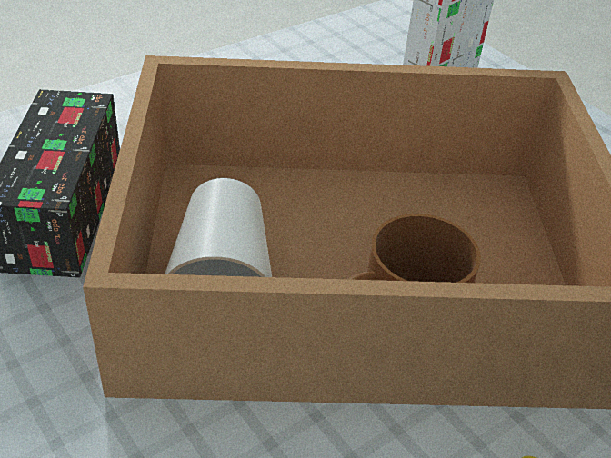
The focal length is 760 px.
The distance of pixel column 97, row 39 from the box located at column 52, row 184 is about 1881 mm.
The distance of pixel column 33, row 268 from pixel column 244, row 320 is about 239 mm.
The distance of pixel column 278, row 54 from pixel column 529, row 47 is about 1740 mm.
